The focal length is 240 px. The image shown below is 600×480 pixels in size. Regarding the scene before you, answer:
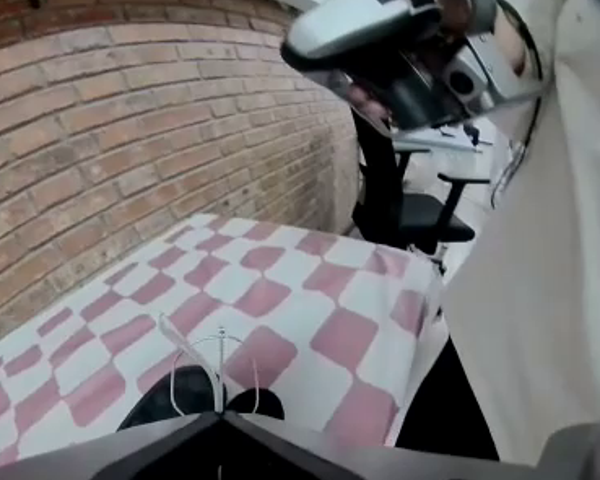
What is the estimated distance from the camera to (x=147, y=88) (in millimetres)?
499

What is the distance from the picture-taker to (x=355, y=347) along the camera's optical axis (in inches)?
11.05

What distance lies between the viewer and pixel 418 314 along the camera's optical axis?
0.323m

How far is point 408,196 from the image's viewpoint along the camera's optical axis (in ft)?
4.540

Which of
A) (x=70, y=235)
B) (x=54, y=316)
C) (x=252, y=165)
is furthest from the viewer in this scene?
(x=252, y=165)

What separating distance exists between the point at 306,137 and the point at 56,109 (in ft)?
3.461

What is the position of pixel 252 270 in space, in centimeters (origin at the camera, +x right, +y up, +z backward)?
(-8.0, -5.2, -41.9)

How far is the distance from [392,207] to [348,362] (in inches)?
38.33

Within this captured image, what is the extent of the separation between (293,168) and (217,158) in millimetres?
480

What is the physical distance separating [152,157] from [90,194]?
0.187 meters

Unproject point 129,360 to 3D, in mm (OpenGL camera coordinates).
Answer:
(-221, -158, -245)

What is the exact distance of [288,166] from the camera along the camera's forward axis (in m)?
1.120

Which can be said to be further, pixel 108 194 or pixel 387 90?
pixel 108 194

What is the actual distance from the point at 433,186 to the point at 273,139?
7.474 ft

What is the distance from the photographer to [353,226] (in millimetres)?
2069

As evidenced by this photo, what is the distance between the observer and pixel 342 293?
36.2cm

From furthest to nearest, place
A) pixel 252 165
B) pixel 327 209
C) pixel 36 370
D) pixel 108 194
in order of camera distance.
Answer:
1. pixel 327 209
2. pixel 252 165
3. pixel 108 194
4. pixel 36 370

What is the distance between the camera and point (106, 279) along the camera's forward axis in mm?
422

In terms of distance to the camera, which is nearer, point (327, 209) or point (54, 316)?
point (54, 316)

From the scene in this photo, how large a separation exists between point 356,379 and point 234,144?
0.781 metres

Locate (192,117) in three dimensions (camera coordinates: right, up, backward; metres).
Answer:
(-0.277, 0.358, -0.636)

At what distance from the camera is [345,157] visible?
173.6 centimetres
